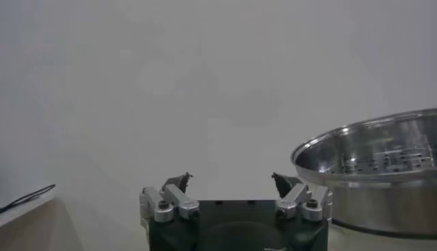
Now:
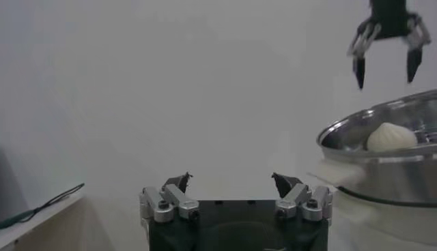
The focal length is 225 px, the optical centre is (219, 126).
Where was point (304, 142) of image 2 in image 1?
[285, 153]
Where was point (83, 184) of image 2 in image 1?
[54, 185]
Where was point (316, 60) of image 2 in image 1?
[301, 72]
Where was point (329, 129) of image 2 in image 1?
[305, 146]
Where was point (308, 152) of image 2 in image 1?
[289, 163]
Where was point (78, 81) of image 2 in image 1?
[56, 77]
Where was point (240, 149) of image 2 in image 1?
[220, 156]
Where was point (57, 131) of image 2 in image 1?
[30, 128]
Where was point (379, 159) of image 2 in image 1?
[349, 183]
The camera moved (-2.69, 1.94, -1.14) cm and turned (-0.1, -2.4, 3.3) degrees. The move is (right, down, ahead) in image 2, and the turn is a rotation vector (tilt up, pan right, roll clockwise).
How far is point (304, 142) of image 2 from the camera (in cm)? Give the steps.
Match in image 1: (285, 153)
Lens distortion: small
Without the rotation = (285, 153) rotated by (0.1, 2.4, -3.3) degrees = (297, 149)
Disparity in x = 297 - 304 = -7 px, too small to triangulate
Depth ≈ 68.5 cm
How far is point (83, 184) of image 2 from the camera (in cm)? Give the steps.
Match in image 1: (54, 185)
Lens distortion: small
Without the rotation = (54, 185) rotated by (0.1, 2.4, -3.3) degrees = (72, 192)
Disparity in x = 72 - 83 = -11 px
Pixels from centre = 72 - 219 = -147 px
Depth = (focal length * move right - pixels from centre * move ahead) / disparity = (225 * (-2.69) - (-147) * (-1.14)) / (-11) = (-605.25 - 167.58) / (-11) = -772.83 / (-11) = 70.3 cm
